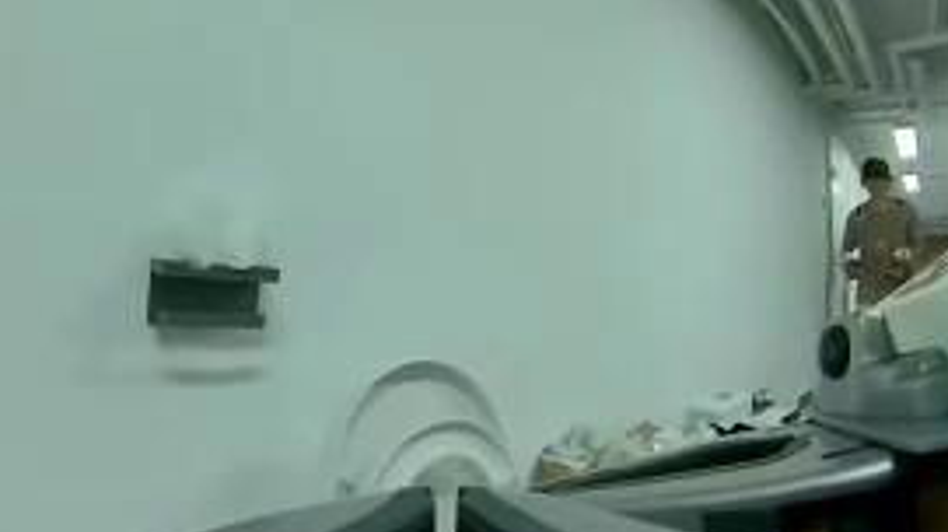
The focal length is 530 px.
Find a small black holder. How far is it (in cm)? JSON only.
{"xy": [211, 295], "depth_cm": 74.9}
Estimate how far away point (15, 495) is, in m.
0.580
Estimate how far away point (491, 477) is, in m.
0.803
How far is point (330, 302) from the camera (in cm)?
92.1
